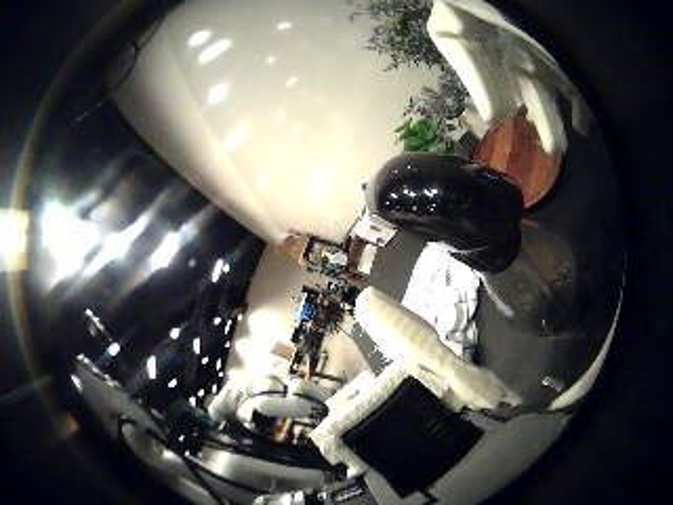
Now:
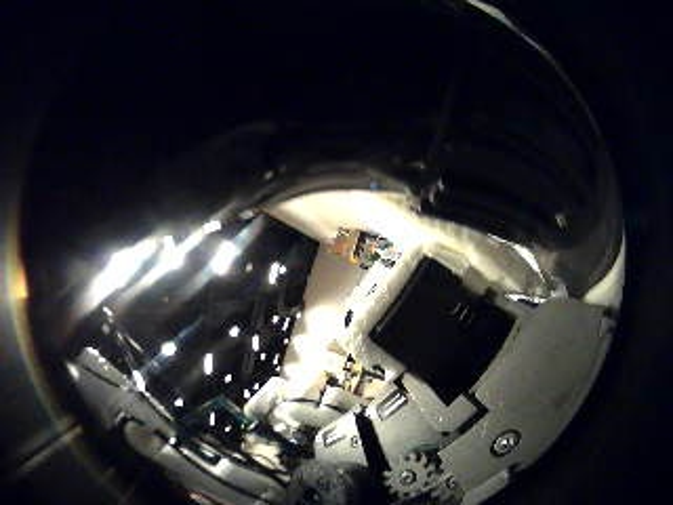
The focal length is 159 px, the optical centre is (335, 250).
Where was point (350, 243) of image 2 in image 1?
[299, 245]
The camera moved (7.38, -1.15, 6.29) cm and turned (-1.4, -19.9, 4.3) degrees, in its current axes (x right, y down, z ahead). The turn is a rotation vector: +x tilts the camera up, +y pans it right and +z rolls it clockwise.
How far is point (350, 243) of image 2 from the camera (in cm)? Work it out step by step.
Match in image 1: (299, 245)
Lens distortion: small
Corrected for the turn = (299, 245) rotated by (1.4, 19.9, -4.3) degrees = (354, 242)
Shift in x = 354 - 350 = 4 px, too small to triangulate
Depth ≈ 258.7 cm
